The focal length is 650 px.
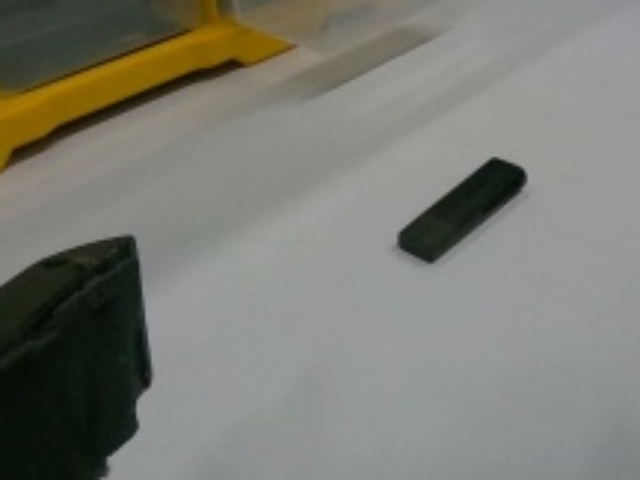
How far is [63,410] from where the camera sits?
0.248 ft

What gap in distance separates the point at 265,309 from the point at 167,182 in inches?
3.79

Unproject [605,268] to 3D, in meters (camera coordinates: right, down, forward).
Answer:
(0.099, 0.010, 0.213)

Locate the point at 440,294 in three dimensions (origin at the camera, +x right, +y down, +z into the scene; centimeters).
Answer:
(4.1, 1.8, 21.3)

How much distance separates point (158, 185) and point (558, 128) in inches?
7.13

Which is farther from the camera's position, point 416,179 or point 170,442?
point 416,179

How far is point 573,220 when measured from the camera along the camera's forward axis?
0.235m

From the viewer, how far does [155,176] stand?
0.290 m

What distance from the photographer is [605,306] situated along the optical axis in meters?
0.199

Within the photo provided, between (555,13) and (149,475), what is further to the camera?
(555,13)

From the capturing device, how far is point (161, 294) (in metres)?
0.228

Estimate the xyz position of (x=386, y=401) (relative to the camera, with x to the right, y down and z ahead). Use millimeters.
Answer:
(19, 46, 181)

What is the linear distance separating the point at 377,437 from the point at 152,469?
5.9cm

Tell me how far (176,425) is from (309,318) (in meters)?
0.052

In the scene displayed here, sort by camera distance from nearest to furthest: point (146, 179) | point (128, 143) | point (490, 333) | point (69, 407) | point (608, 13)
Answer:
point (69, 407), point (490, 333), point (146, 179), point (128, 143), point (608, 13)

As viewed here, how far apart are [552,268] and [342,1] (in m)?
0.171

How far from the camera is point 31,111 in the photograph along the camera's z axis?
0.304m

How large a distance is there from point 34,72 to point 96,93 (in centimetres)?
2.7

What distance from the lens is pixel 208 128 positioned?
0.320 m

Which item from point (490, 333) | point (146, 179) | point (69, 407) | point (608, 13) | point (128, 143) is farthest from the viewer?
point (608, 13)

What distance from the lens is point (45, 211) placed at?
10.85 inches

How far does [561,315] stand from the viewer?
198mm

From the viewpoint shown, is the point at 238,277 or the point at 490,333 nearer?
the point at 490,333
